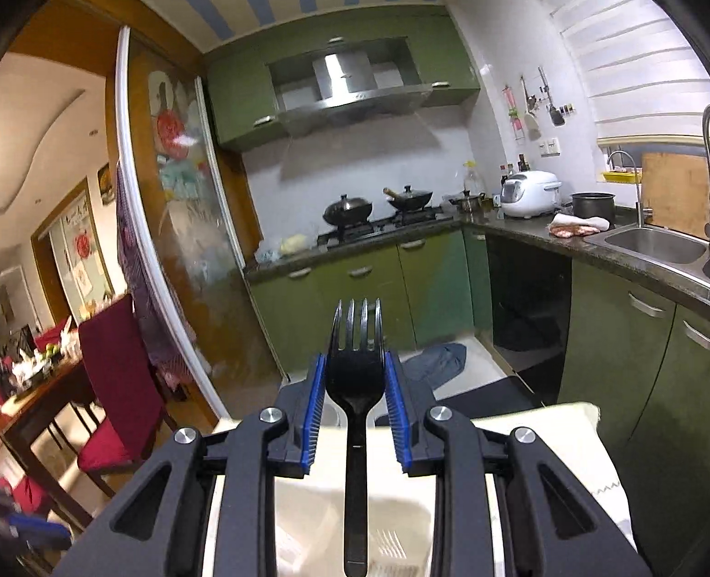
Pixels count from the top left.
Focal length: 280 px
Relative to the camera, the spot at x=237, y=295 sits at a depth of 1.5 meters.
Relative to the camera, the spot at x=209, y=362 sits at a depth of 1.0 meters.
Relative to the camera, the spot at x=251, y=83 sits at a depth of 1.3 meters.
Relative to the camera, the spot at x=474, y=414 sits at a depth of 1.2 meters.
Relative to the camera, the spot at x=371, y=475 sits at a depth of 0.3 meters.
